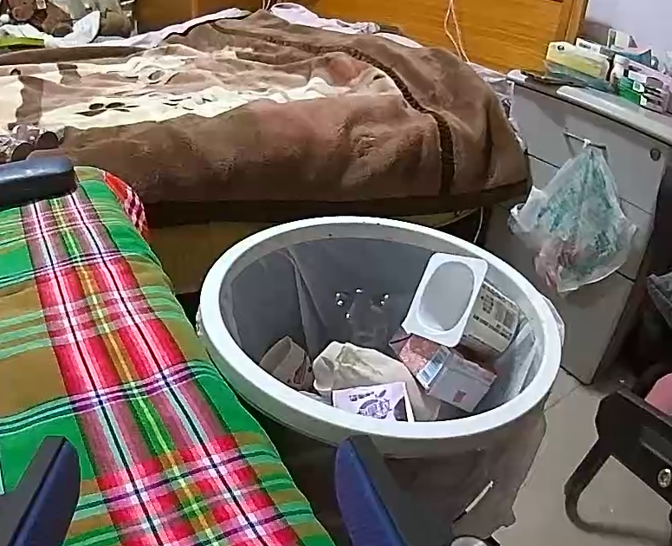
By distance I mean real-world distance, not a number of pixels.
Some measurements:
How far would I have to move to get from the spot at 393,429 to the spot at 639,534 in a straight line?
0.825 meters
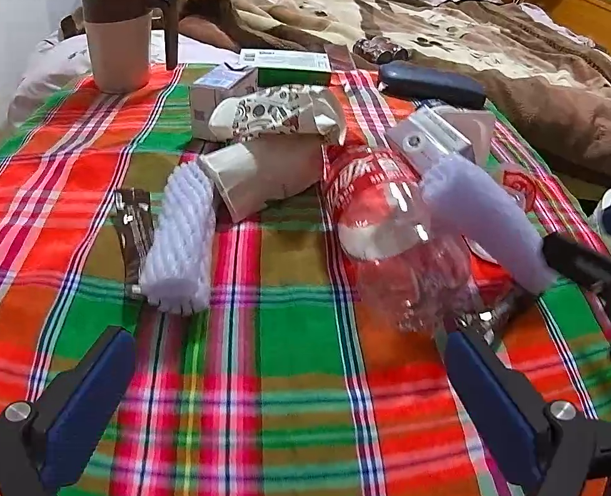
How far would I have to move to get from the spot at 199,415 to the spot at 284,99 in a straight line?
0.197 meters
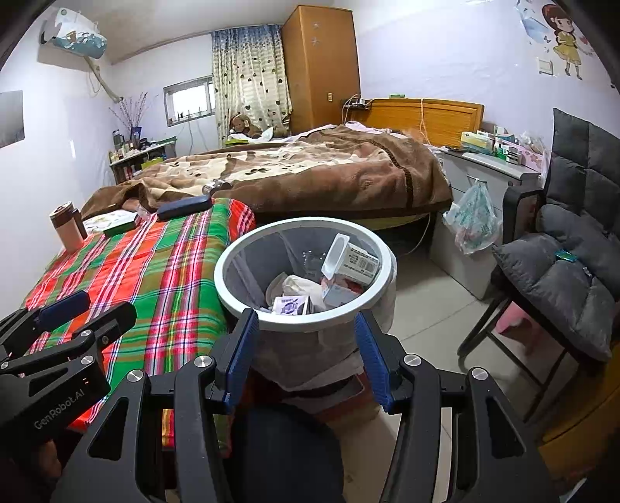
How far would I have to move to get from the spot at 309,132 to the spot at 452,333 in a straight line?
1.917 meters
